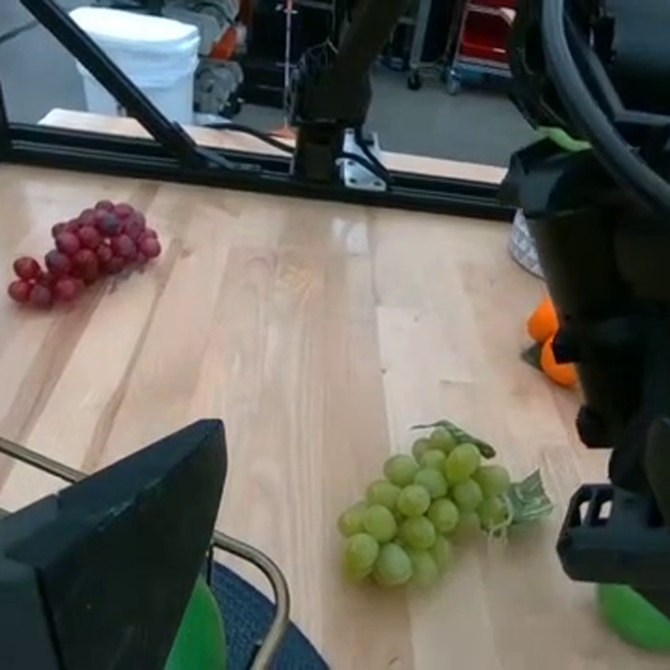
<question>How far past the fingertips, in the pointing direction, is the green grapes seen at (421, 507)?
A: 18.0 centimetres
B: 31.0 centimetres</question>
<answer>A: 18.0 centimetres</answer>
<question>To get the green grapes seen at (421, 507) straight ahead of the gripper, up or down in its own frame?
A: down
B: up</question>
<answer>A: down</answer>
